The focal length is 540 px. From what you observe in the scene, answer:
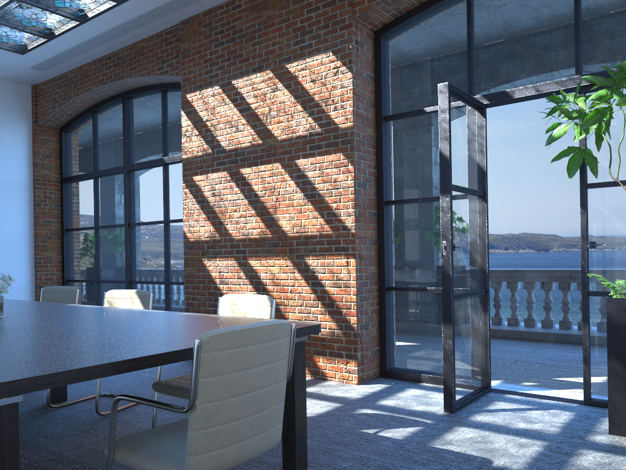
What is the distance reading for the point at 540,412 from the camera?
13.1ft

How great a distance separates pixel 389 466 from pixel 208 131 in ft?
14.3

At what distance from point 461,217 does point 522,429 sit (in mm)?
1620

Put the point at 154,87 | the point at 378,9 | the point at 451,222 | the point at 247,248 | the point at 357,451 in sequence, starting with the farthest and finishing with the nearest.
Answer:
the point at 154,87
the point at 247,248
the point at 378,9
the point at 451,222
the point at 357,451

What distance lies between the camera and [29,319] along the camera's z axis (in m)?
3.52

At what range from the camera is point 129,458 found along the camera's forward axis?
219 cm

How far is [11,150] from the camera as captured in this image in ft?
27.7

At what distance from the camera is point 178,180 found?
7.23 metres

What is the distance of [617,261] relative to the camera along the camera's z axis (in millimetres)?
4094

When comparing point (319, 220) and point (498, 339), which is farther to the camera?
point (498, 339)

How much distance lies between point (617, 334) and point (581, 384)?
1.57 metres

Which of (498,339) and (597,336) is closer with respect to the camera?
(597,336)

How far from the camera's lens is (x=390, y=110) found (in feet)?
17.3

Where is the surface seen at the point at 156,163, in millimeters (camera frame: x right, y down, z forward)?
(-2134, -1277, 7402)

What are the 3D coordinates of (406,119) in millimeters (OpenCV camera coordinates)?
(893, -1308, 5153)

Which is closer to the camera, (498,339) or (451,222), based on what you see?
(451,222)

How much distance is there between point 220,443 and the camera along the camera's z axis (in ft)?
6.71

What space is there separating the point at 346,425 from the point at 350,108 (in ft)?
9.21

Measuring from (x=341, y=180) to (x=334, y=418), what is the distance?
86.0 inches

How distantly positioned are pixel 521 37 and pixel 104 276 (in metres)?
6.60

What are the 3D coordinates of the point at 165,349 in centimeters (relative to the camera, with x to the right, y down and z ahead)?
(-61, 38, 225)

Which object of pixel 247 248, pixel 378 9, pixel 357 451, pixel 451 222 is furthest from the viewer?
pixel 247 248

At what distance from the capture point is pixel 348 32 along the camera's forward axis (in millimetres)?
4978
